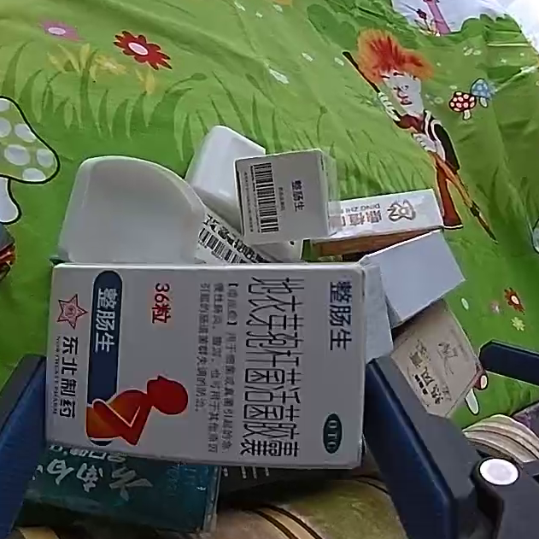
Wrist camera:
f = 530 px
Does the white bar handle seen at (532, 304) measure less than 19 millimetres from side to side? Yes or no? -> White bar handle not found
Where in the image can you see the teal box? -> (122, 492)
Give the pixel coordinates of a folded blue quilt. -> Not visible
